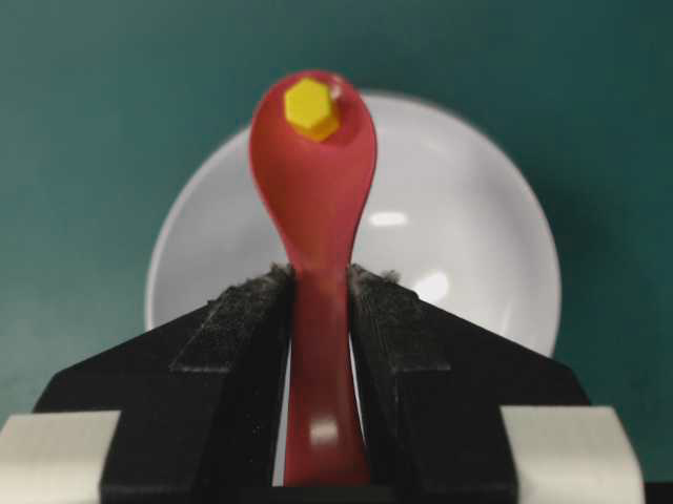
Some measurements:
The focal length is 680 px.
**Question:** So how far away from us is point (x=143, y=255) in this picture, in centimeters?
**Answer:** 35.5 centimeters.

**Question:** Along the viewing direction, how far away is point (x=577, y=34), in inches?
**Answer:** 13.5 inches.

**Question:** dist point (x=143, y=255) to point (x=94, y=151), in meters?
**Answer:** 0.073 meters.

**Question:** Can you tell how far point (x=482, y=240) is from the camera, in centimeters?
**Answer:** 28.8 centimeters.

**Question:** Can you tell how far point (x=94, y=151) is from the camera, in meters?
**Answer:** 0.381 meters.

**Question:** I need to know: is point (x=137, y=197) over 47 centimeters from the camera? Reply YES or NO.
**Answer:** NO.

